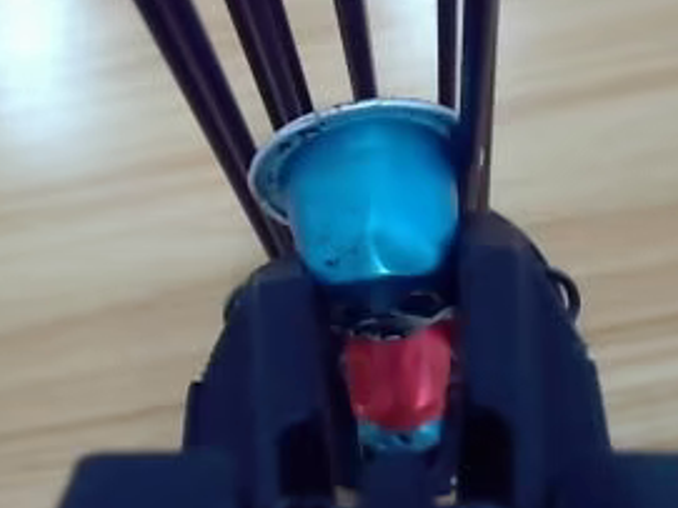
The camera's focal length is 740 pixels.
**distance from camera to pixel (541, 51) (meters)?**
0.308m

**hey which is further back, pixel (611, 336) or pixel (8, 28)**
pixel (8, 28)

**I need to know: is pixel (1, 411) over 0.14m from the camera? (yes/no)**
yes

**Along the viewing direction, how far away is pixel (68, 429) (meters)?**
0.264m

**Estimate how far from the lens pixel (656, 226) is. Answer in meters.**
0.265m

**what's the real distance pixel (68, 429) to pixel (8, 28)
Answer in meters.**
0.195m

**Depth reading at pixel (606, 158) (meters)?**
0.281m

